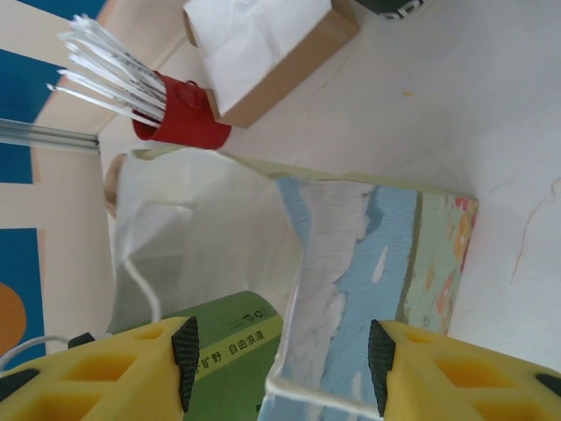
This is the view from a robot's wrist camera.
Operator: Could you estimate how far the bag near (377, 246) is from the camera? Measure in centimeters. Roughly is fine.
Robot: about 17 centimeters
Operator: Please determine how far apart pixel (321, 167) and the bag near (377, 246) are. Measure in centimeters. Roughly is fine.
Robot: about 26 centimeters
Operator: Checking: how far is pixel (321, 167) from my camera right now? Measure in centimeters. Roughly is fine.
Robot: about 42 centimeters
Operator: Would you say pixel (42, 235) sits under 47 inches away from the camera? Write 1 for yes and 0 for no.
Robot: 1
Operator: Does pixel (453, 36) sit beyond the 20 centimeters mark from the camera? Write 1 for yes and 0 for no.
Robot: 1
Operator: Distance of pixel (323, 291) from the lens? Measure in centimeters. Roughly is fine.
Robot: about 15 centimeters
